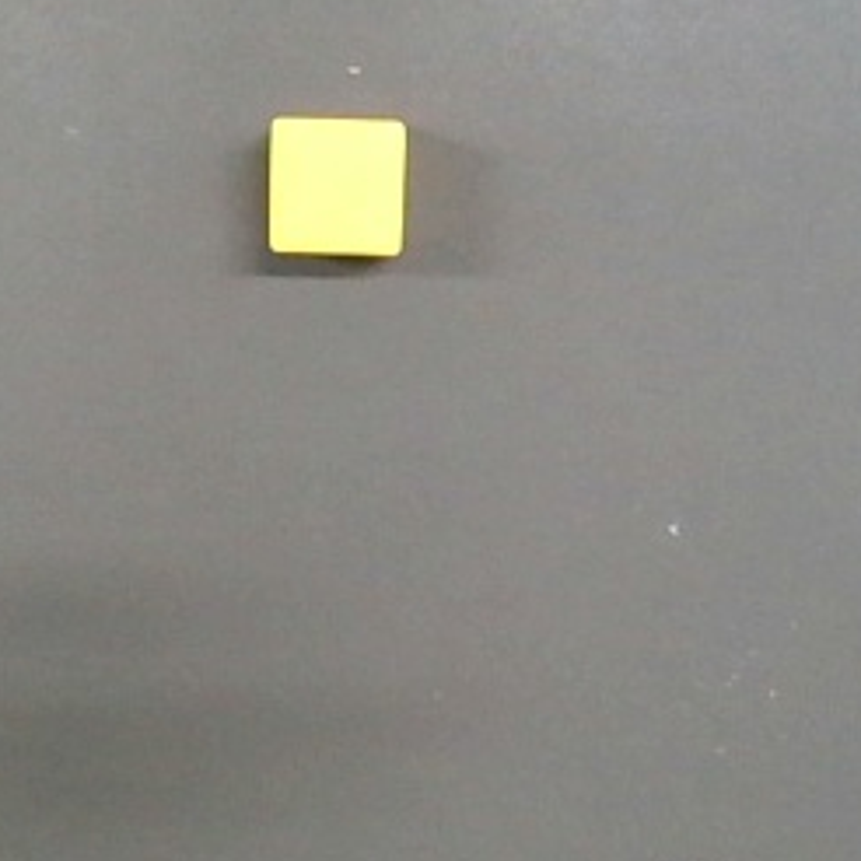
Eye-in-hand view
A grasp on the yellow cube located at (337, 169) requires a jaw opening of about 50 mm.
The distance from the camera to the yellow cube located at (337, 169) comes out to 510 mm.
